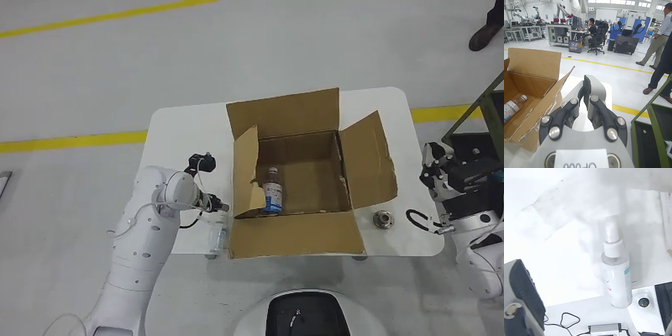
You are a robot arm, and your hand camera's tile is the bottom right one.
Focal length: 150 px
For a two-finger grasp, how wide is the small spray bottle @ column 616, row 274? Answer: 3.8cm
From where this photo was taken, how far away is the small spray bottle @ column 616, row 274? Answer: 21.0cm
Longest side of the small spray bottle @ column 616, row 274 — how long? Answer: 14.1cm
